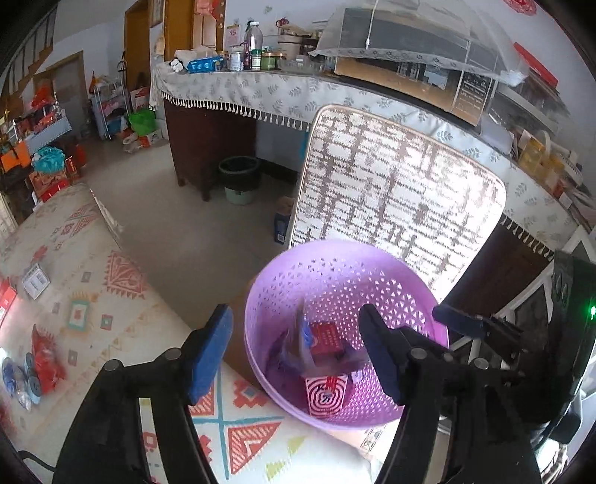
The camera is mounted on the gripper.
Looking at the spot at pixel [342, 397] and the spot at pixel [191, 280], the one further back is the spot at pixel [191, 280].
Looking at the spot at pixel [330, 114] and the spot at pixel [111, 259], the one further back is the spot at pixel [330, 114].
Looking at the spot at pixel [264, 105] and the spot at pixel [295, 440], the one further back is the spot at pixel [264, 105].
